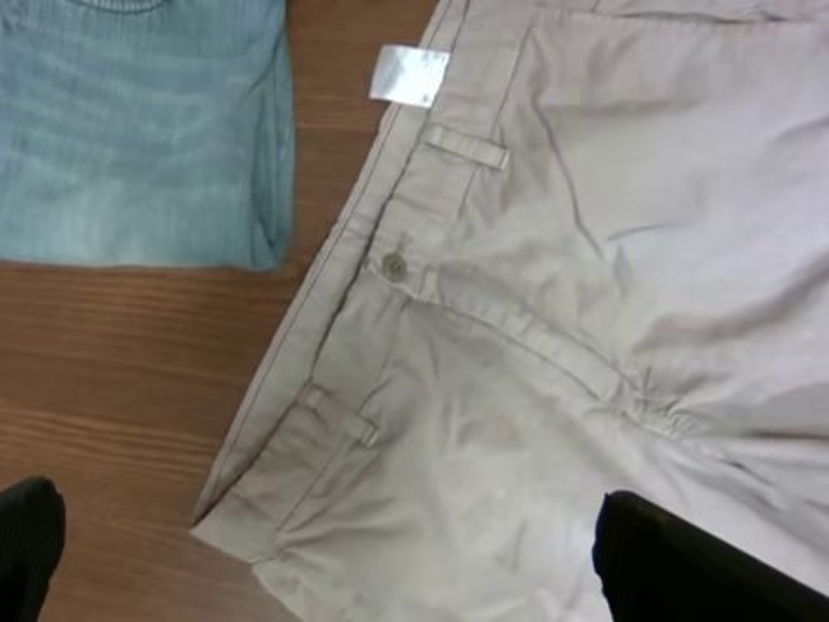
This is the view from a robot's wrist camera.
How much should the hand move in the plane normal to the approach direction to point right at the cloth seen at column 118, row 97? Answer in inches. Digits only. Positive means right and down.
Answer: (-5.3, -1.5)
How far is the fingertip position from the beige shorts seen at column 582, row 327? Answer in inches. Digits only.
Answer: 11.9
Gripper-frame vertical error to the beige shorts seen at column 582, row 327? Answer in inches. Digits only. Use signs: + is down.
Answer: 3.6
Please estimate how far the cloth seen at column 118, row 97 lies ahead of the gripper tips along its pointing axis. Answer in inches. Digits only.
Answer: 12.0
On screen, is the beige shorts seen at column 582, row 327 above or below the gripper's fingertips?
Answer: above
